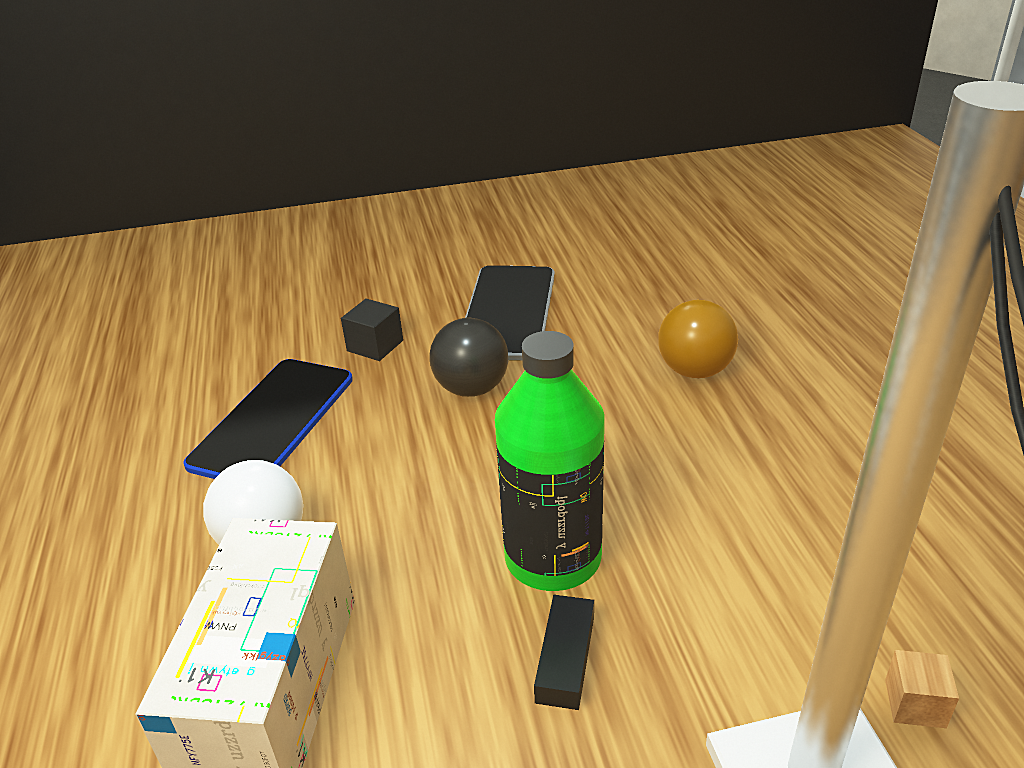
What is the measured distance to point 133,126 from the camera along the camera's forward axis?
3.292 ft

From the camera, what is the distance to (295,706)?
0.49 metres

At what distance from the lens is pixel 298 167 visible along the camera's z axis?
3.515ft

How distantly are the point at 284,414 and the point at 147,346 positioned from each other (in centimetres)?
20.1

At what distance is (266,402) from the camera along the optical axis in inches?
30.24

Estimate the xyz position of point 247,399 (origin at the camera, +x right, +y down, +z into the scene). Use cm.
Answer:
(-22.6, 1.3, 77.3)

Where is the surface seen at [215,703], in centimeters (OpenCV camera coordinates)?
(-14.9, 16.1, 45.5)

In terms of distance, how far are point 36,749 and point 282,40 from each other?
2.451 ft

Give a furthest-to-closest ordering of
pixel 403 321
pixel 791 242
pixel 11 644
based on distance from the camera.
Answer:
pixel 791 242
pixel 403 321
pixel 11 644

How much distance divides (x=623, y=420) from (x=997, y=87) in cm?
48.9

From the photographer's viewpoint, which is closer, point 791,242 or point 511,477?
point 511,477

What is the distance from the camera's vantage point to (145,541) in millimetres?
654

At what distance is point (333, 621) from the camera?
55.4cm

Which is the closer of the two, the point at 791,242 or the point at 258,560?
the point at 258,560

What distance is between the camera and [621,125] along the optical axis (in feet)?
3.71

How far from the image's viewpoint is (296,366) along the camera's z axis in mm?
809

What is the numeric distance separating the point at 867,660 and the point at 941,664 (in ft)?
0.46
